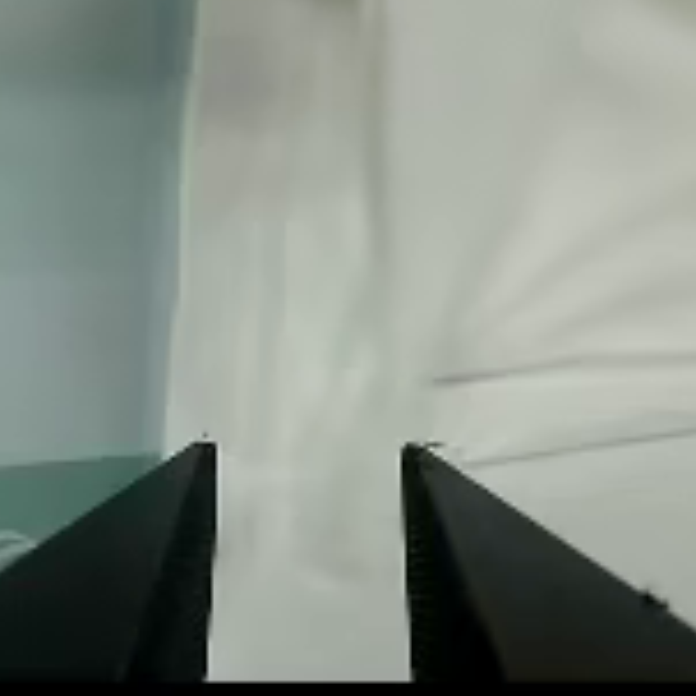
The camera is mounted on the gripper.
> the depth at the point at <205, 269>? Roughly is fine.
The depth is 0.21 m.
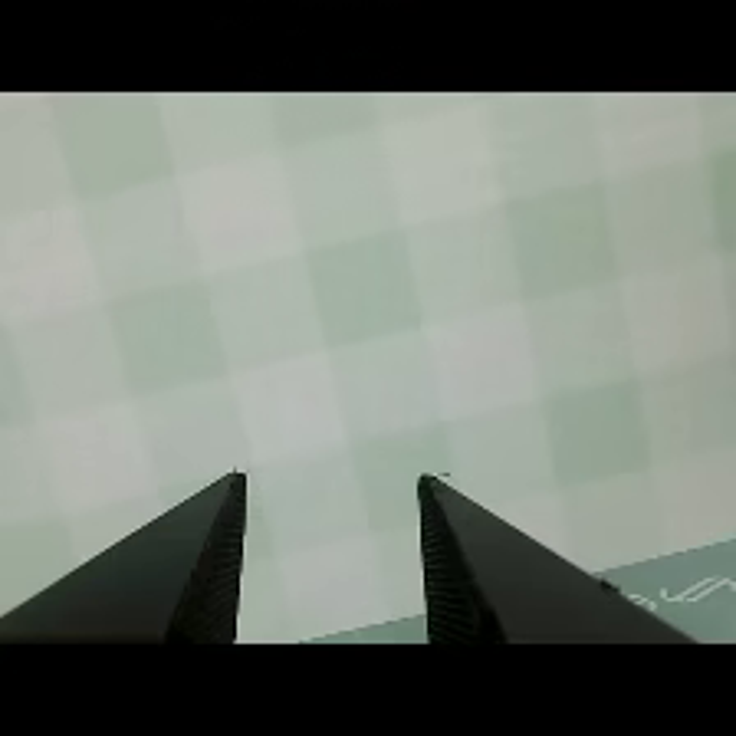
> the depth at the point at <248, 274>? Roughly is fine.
The depth is 0.31 m.
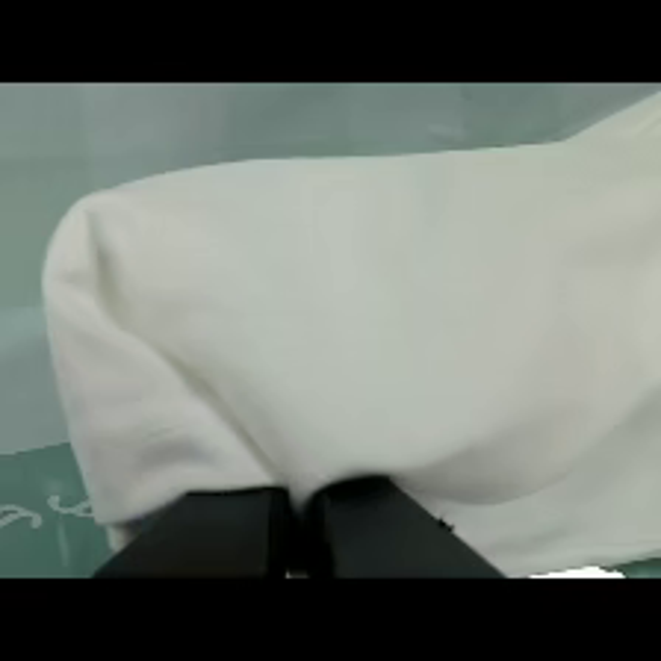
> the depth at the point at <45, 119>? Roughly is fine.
The depth is 0.19 m.
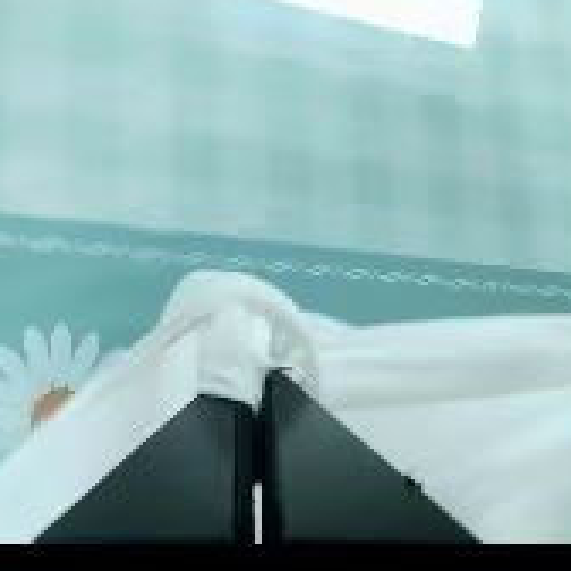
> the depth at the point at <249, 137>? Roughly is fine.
The depth is 0.61 m.
